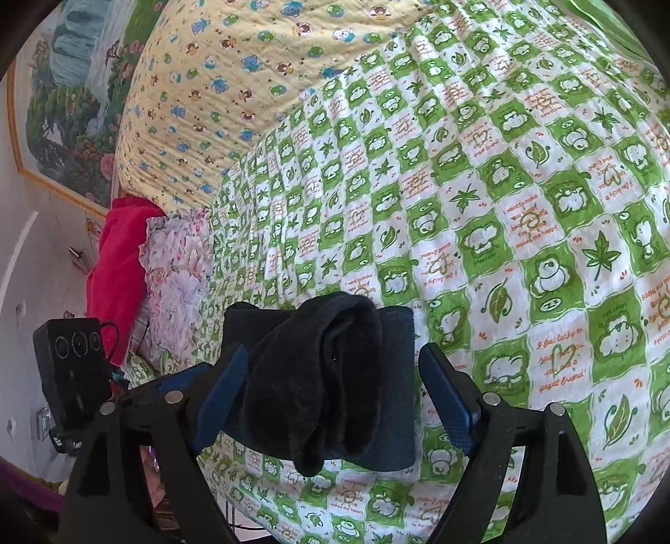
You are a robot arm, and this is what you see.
**How far back from the lens is the red cloth @ (119, 268)?
A. 878mm
B. 368mm
C. 238mm
D. 569mm**
D. 569mm

**Checking: how far is the green-and-white checked sheet @ (502, 209) from my camera right now?
A. 35mm
B. 156mm
C. 74mm
D. 330mm**
B. 156mm

**depth from camera for pixel (371, 173)
A. 603mm
B. 297mm**
B. 297mm

